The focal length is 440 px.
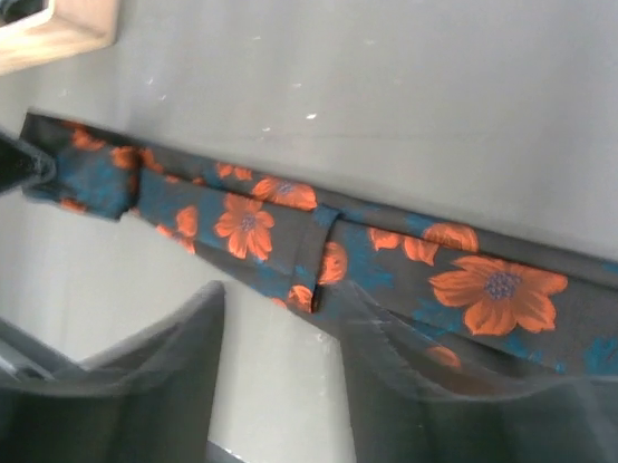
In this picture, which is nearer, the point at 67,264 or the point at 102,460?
the point at 102,460

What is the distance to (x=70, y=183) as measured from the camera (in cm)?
28.0

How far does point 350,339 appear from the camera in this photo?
12.5 centimetres

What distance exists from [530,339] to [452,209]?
57 millimetres

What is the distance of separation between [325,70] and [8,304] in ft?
1.337

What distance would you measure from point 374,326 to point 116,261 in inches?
10.65

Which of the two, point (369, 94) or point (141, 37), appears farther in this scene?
point (141, 37)

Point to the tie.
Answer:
(247, 222)

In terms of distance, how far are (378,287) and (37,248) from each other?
0.352 metres

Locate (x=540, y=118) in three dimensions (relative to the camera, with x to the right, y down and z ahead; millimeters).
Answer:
(87, -42, 166)

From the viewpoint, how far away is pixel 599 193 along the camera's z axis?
154mm

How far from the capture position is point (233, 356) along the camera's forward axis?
249 millimetres

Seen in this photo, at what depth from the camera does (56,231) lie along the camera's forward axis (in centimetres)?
37.7

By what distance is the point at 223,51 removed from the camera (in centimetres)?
26.6

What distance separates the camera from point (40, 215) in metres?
0.395

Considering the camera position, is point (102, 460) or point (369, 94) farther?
point (369, 94)

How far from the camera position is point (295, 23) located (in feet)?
0.771

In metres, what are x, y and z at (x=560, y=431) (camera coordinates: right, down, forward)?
(0.021, 0.017, 0.037)
